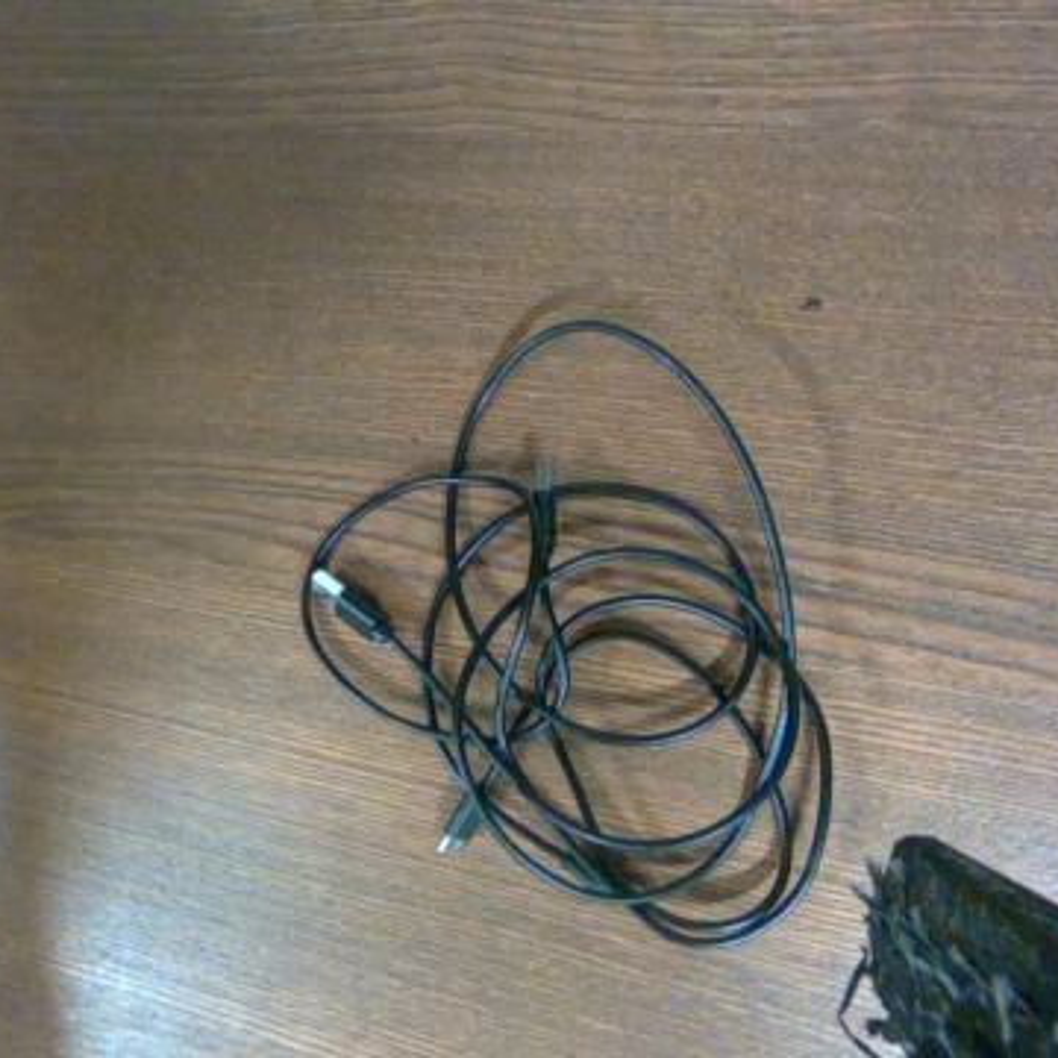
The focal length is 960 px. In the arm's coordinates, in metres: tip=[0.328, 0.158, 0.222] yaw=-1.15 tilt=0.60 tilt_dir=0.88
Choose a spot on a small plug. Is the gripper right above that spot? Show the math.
Small plug: at (360, 612)
Going straight down, the gripper lands at: (630, 702)
Offset right in the picture ≈ -0.093 m
Offset up in the picture ≈ 0.030 m
Picture right, in the arm's axes = (cos(yaw), sin(yaw)) = (cos(-1.15), sin(-1.15)) = (0.408, -0.913)
Picture up, in the arm's axes = (-sin(yaw), cos(yaw)) = (0.913, 0.408)
Move = offset right · picture right + offset up · picture up = -0.093 · (0.408, -0.913) + 0.030 · (0.913, 0.408) = (-0.011, 0.097) m
Goal = tip + move = (0.328, 0.158) + (-0.011, 0.097) = (0.317, 0.255) m
Distance to move = √((-0.011)² + 0.097²) = 0.098 m
Lined up (within 0.02 m)? 0.098 ≥ 0.02, so no
